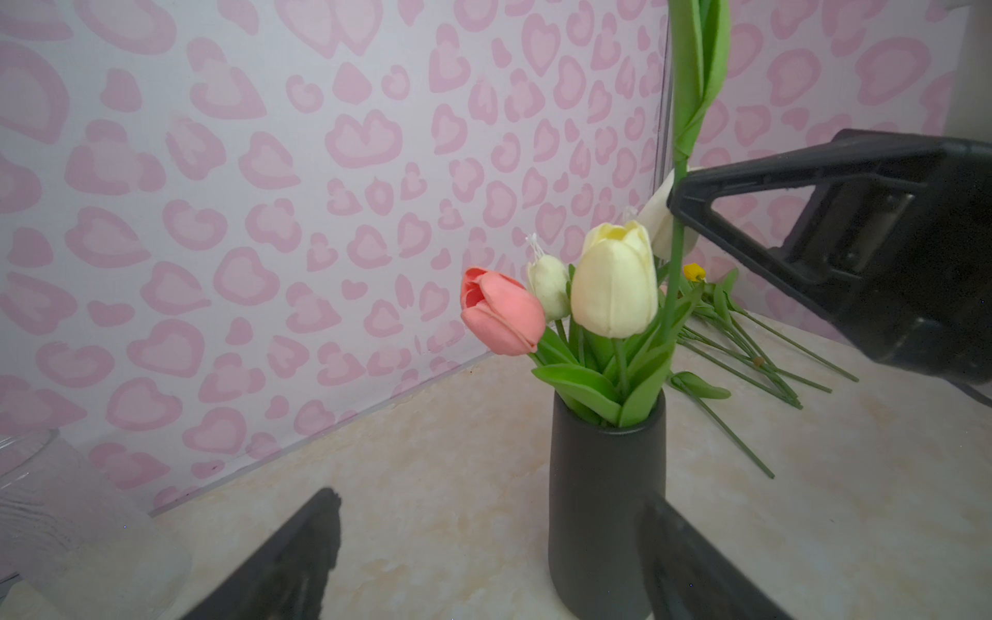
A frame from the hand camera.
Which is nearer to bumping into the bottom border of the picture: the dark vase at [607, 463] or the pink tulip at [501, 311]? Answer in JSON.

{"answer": "the dark vase"}

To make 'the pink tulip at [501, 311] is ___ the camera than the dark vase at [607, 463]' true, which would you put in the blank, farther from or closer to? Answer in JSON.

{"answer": "closer to"}

